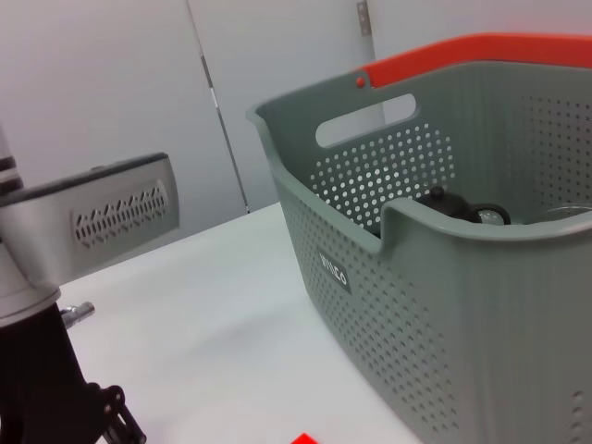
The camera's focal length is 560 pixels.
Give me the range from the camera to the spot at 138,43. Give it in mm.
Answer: That's 755 millimetres.
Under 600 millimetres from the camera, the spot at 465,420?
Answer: Yes
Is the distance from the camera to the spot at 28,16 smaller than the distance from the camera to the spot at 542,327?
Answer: No
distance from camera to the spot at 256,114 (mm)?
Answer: Somewhere near 480 millimetres.
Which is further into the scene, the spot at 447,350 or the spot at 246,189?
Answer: the spot at 246,189
